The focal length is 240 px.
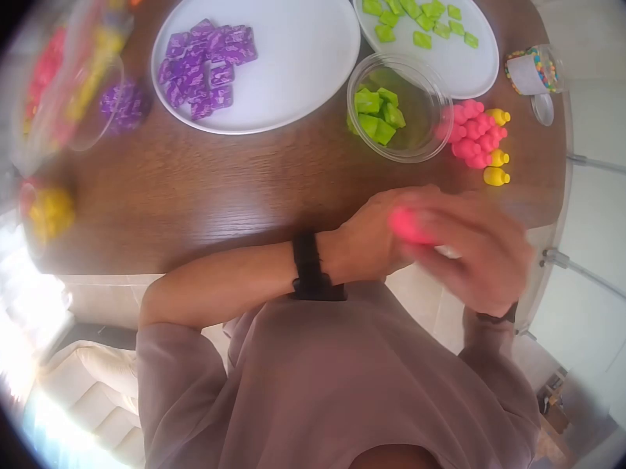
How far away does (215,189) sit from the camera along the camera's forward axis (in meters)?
0.24

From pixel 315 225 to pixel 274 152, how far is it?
0.09 metres

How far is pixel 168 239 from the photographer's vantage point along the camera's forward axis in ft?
0.83

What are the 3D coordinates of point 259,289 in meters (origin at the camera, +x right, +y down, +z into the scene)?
(-0.051, 0.051, 0.219)

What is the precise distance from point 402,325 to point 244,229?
24.2 cm

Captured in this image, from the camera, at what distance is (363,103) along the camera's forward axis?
0.675ft

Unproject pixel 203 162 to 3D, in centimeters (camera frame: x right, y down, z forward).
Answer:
(-12.0, -7.7, 23.5)

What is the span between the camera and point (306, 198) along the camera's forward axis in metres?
0.26

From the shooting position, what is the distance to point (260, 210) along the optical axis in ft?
0.84

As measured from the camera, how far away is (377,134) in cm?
22.4

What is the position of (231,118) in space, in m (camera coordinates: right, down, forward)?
(-0.082, -0.113, 0.207)

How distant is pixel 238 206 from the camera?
25.3cm

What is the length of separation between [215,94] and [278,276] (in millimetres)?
191

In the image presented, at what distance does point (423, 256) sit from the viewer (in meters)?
0.15

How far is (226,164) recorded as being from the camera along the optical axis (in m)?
0.24
